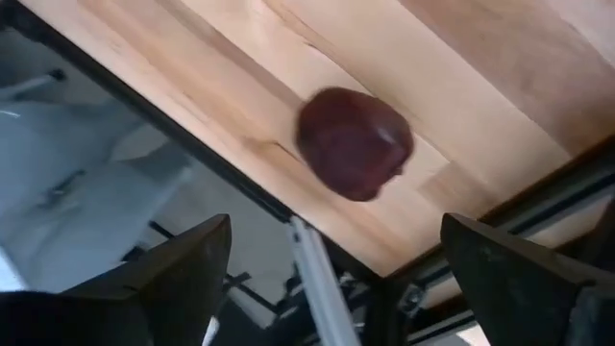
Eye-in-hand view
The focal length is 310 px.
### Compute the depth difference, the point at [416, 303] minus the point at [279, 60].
4.3 centimeters.

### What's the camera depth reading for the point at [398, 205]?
25.8 centimeters.

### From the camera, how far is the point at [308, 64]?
21.9 centimeters.

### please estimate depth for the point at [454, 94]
20.2 centimeters.

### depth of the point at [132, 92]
28.0 centimeters.

